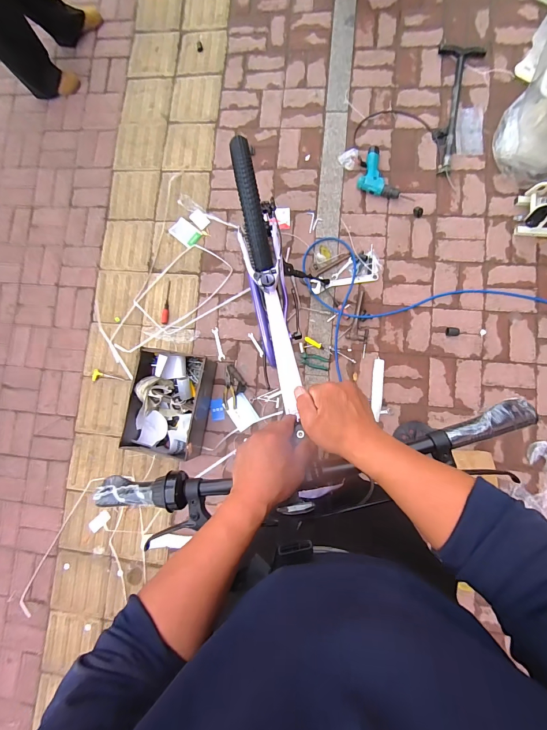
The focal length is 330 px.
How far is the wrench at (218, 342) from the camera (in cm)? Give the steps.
Edge pixels: (214, 328), (222, 361)
True size parallel to the image plane ≈ 14.8 cm
Size in the image = sqrt((222 - 214)^2 + (361 - 328)^2) = 34 px
Depth = focal length * true size / size in the image = 330 * 14.8 / 34 = 143.6 cm
